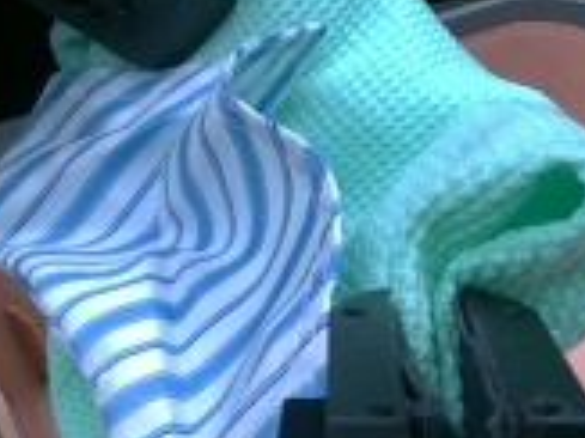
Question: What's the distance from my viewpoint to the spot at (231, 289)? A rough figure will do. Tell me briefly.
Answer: 13 centimeters from the camera.

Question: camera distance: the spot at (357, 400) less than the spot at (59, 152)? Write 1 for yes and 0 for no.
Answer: 1

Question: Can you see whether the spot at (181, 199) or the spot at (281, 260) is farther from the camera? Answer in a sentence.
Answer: The spot at (181, 199) is farther.

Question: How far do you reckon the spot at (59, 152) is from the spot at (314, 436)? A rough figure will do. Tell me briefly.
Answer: Best guess: 10 centimeters.

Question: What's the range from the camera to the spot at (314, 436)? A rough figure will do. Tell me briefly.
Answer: 8 centimeters or so.

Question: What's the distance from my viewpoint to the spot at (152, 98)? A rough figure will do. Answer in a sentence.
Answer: I'd estimate 15 centimeters.

